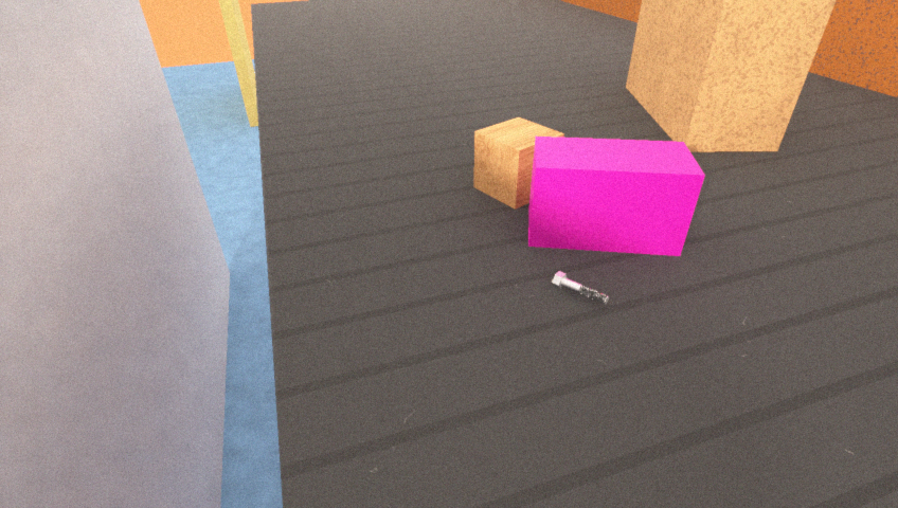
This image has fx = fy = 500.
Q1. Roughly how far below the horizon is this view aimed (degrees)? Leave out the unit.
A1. 35

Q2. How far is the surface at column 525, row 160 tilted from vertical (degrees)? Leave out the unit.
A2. 0

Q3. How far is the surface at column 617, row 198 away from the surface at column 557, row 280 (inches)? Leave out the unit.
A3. 3

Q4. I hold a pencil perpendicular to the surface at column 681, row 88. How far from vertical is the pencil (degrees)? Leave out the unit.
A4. 90

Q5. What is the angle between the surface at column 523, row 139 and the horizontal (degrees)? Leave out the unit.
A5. 0

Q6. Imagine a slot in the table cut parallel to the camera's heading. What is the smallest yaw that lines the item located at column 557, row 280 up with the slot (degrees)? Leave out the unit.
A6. 50

